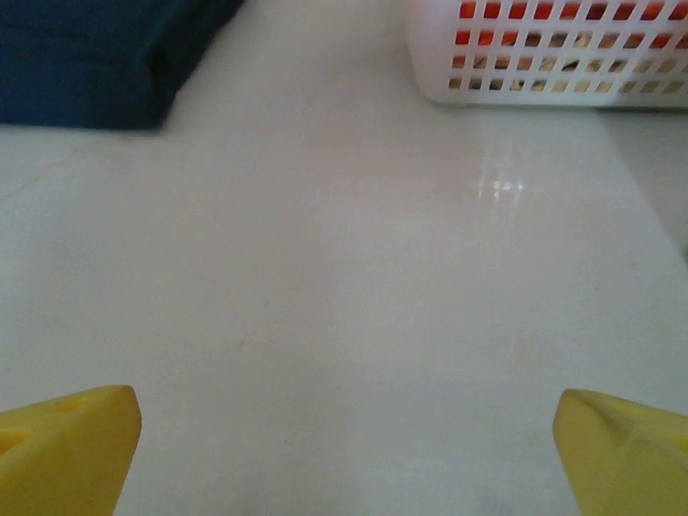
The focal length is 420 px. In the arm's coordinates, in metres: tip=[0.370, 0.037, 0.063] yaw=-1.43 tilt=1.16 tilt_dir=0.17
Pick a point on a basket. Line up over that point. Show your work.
Basket: at (603, 54)
Where the gripper would land: (355, 464)
Offset right in the picture ~ 0.114 m
Offset up in the picture ~ 0.156 m
Picture right, in the arm's axes = (cos(yaw), sin(yaw)) = (cos(-1.43), sin(-1.43)) = (0.140, -0.990)
Picture up, in the arm's axes = (-sin(yaw), cos(yaw)) = (0.990, 0.140)
Move = offset right * picture right + offset up * picture up = 0.114 * (0.140, -0.990) + 0.156 * (0.990, 0.140) = (0.170, -0.091) m
New position = tip + move = (0.370, 0.037) + (0.170, -0.091) = (0.540, -0.054) m
Length of the move = sqrt(0.170**2 + (-0.091)**2) = 0.193 m
Lined up before the move (within 0.02 m)? 0.193 >= 0.02, so no
